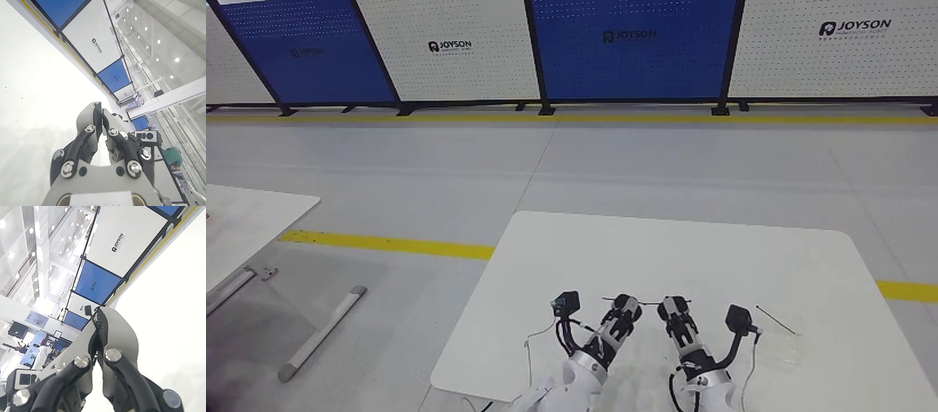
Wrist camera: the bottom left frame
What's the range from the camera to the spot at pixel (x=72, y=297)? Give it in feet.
14.5
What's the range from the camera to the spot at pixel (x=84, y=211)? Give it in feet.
26.2
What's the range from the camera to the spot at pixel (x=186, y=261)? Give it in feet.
1.1
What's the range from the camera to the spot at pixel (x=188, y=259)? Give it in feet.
1.1
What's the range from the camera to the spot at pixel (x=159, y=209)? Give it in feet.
7.0
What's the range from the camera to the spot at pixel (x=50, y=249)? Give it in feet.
24.5
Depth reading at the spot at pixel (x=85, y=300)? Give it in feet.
14.4
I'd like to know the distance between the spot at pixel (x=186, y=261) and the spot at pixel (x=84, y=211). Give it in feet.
29.6
